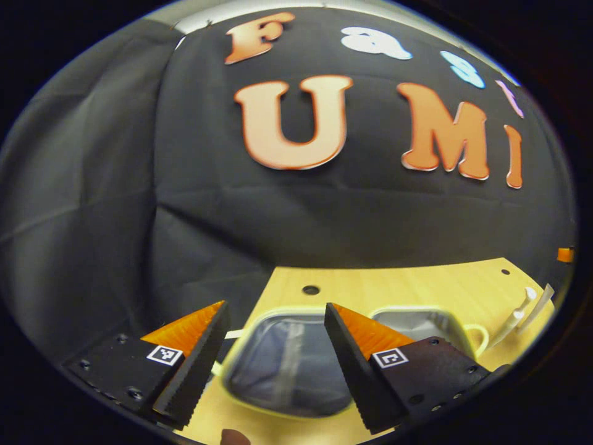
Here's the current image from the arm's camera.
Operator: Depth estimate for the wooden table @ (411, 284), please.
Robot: 578 mm
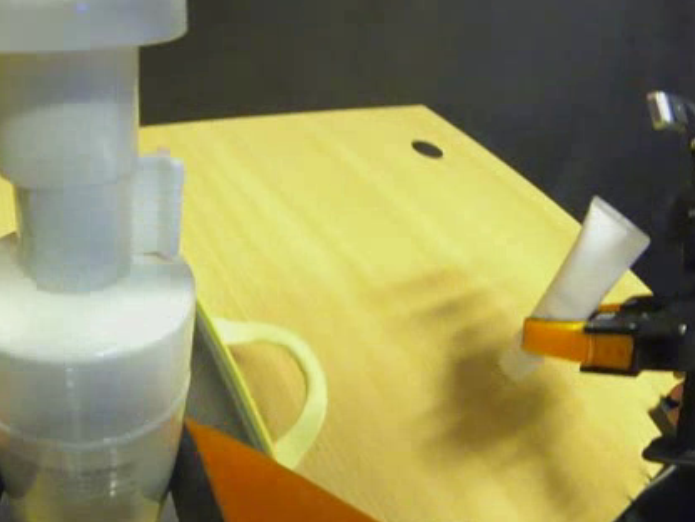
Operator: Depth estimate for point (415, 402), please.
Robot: 476 mm
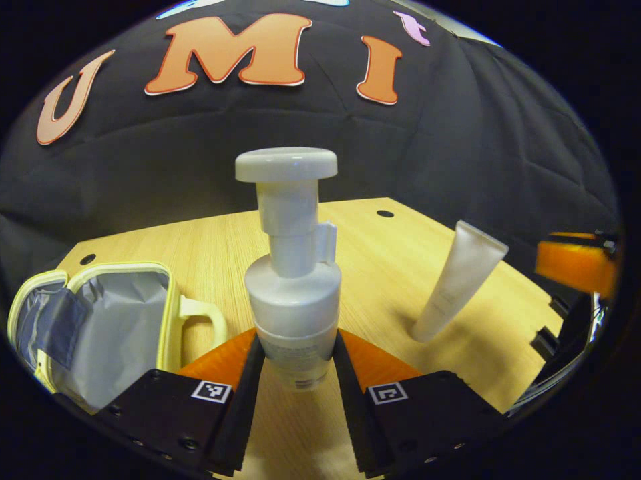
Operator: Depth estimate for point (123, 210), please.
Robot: 398 mm
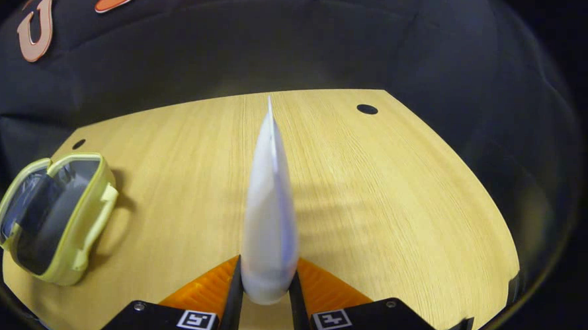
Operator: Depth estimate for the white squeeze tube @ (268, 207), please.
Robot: 106 mm
